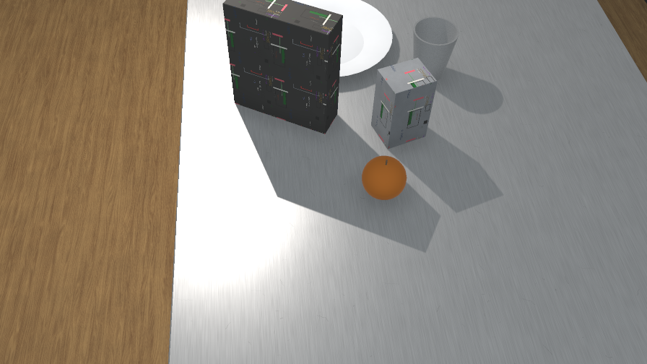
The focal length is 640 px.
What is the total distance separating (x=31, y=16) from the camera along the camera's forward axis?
2437mm

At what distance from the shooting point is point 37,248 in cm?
179.5

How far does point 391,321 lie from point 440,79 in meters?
0.501

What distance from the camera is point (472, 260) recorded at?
3.079ft

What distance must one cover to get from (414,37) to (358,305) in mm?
496

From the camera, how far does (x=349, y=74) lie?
3.775 ft

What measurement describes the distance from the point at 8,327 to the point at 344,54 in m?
1.133

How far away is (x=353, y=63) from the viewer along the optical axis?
1.192 metres

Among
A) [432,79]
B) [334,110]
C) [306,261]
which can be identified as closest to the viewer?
[306,261]

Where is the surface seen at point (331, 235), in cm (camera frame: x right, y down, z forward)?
(1.1, 8.0, 96.0)

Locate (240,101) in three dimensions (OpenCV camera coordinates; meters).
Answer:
(-0.144, -0.140, 1.118)

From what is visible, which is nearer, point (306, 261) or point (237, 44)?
point (306, 261)

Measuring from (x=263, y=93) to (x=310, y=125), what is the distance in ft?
0.315

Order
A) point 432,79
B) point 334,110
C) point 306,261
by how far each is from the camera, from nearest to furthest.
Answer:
1. point 306,261
2. point 432,79
3. point 334,110

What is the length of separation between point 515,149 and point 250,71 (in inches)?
18.11

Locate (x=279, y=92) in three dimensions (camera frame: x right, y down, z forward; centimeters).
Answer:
(-7.3, -14.7, 106.0)

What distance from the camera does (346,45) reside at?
1.230 m

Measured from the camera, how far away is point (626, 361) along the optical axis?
0.846 m

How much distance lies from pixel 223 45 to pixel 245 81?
18.7cm

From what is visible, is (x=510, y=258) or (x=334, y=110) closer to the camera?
(x=510, y=258)

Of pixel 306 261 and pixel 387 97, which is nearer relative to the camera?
pixel 306 261

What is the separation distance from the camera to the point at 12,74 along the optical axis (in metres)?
2.237

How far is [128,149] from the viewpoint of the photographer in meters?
2.033
